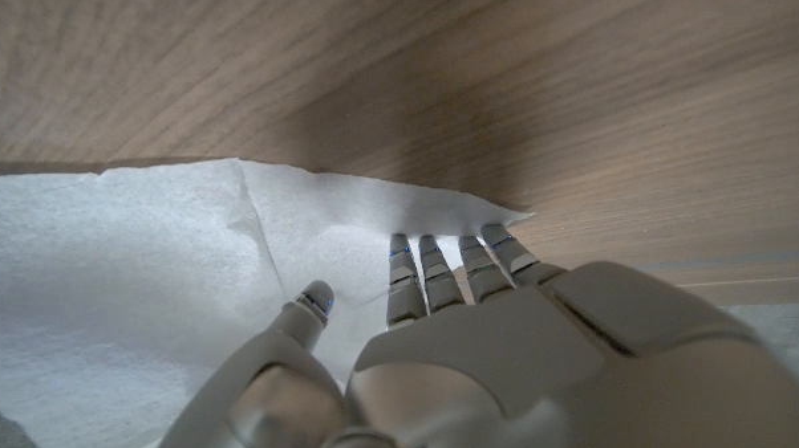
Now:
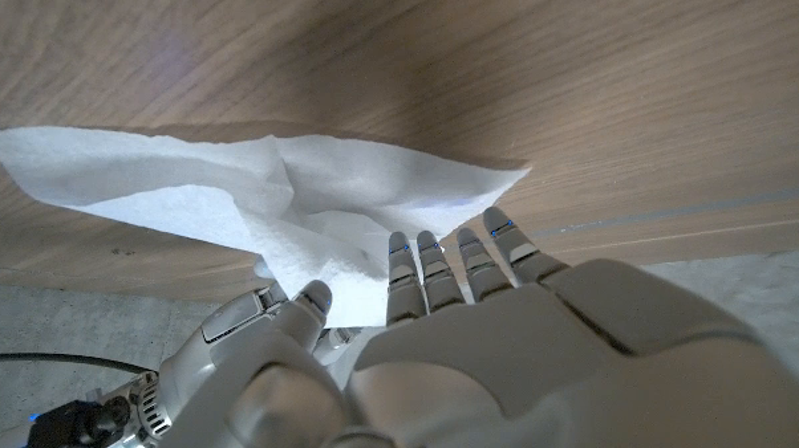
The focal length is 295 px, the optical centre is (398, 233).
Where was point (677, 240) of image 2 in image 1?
[717, 288]
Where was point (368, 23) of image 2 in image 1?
[349, 66]
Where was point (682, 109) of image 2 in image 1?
[733, 159]
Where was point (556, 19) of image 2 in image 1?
[578, 62]
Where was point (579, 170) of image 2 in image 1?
[604, 218]
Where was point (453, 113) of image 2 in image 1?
[456, 160]
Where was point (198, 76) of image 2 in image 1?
[168, 119]
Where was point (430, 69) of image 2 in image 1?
[427, 115]
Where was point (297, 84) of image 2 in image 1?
[277, 128]
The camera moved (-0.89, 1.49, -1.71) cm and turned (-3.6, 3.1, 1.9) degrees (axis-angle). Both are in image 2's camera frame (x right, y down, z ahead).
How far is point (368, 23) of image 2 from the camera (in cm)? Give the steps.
In image 1: (349, 66)
Lens distortion: small, but non-square pixels can throw off triangulation
Depth by eye ≈ 9.0 cm
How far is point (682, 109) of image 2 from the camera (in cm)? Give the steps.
In image 1: (733, 159)
Lens distortion: small, but non-square pixels can throw off triangulation
Depth by eye ≈ 13.9 cm
